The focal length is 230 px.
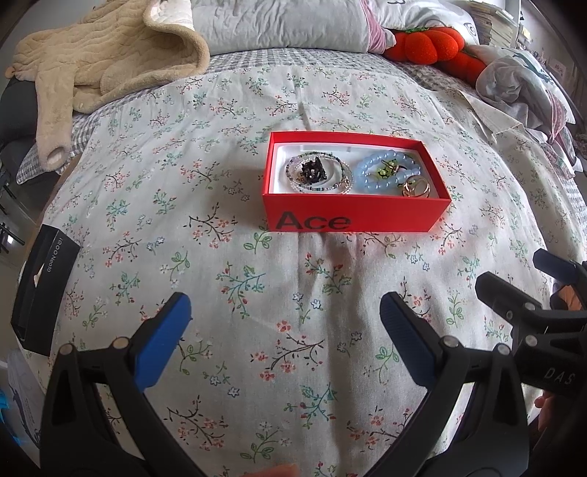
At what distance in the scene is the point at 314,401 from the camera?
0.14 m

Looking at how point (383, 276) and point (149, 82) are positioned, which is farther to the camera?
point (149, 82)

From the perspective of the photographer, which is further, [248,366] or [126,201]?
[126,201]

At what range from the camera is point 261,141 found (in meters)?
0.29

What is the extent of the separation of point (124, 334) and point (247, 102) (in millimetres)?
426

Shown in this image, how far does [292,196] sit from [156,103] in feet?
1.48

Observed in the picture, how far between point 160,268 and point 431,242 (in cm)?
28.8

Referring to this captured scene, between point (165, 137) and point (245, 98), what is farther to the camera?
point (245, 98)

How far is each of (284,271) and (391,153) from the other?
17.1 cm

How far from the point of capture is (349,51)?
0.55 m

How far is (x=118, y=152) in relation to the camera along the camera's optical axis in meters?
0.34

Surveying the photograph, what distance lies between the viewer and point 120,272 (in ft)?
0.67

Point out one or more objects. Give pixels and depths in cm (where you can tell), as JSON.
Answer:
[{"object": "beige fleece garment", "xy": [110, 59]}, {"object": "thin beaded bracelet", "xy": [345, 176]}, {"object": "orange plush toy", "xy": [433, 44]}, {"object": "dark hair clip", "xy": [312, 171], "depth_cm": 21.4}, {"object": "black phone box", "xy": [44, 290]}, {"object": "light-blue bead bracelet", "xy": [367, 176]}]

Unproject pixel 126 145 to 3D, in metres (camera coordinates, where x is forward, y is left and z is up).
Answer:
(0.354, 0.321, 0.174)

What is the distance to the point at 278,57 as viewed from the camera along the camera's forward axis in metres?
0.46

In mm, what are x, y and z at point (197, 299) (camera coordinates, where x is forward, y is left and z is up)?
(195, 81, -64)

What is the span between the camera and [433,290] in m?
0.18

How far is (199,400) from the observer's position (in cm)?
14.0
